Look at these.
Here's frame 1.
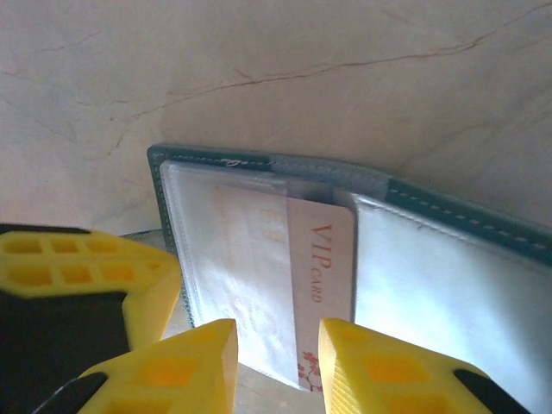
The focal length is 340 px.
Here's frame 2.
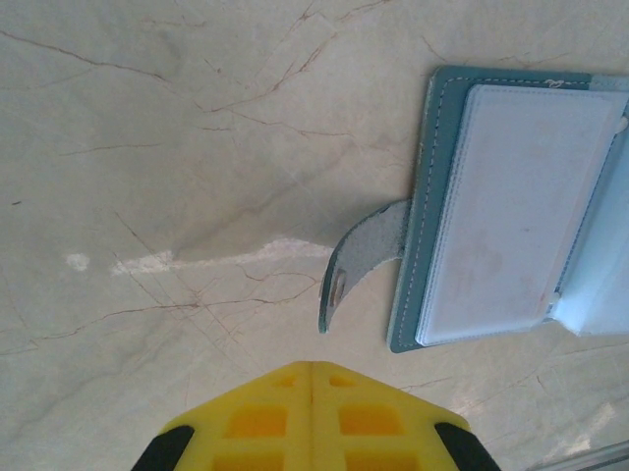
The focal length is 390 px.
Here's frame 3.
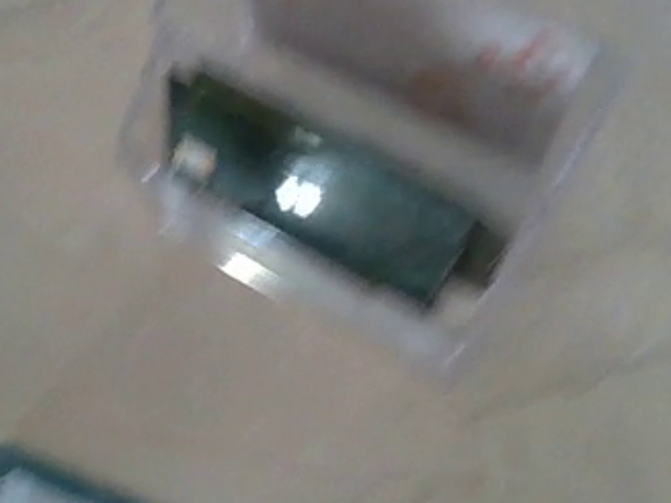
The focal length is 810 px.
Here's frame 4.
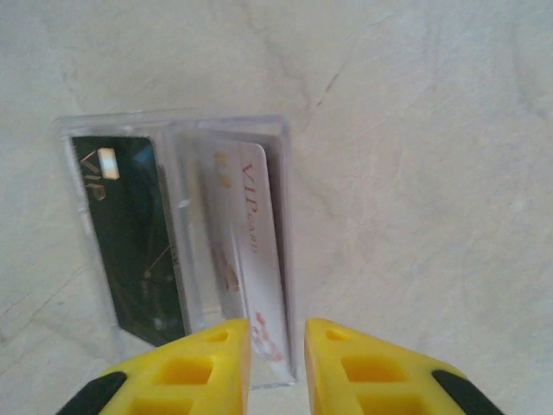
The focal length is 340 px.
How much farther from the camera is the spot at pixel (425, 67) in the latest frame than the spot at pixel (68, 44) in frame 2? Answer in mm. 86
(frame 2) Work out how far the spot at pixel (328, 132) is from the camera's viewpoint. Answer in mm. 111
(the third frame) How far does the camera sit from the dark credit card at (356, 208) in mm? 194
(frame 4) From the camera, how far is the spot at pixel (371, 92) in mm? 169
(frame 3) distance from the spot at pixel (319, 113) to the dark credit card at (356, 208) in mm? 58
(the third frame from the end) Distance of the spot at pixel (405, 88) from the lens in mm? 112
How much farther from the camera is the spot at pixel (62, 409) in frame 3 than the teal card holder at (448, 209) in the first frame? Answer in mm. 172
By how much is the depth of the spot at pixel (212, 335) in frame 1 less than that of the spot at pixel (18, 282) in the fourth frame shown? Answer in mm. 76
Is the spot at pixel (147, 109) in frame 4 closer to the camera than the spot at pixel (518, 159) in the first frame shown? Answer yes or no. no
